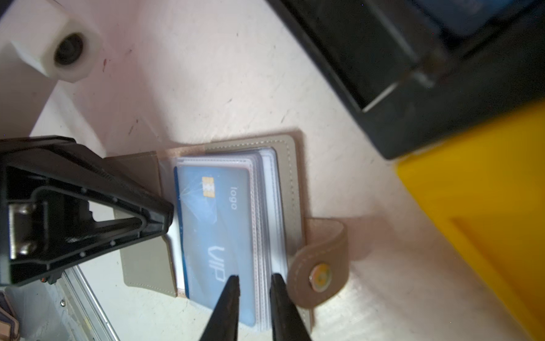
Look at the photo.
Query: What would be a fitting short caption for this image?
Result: Robot gripper over an open card holder
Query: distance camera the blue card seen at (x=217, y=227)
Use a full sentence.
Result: The z-distance from the camera to the blue card seen at (x=217, y=227) is 12.1 cm.
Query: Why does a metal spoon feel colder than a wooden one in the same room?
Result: Metal conducts heat away from your hand faster than wood does.
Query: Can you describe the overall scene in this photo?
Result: An open card holder with a snap strap lies on a pale, speckled surface, with a blue card showing on top of its contents. Black gripper parts reach in from the left and the bottom edge. A black object and a bright yellow one sit on the right side.
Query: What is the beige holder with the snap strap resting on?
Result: A pale, speckled surface
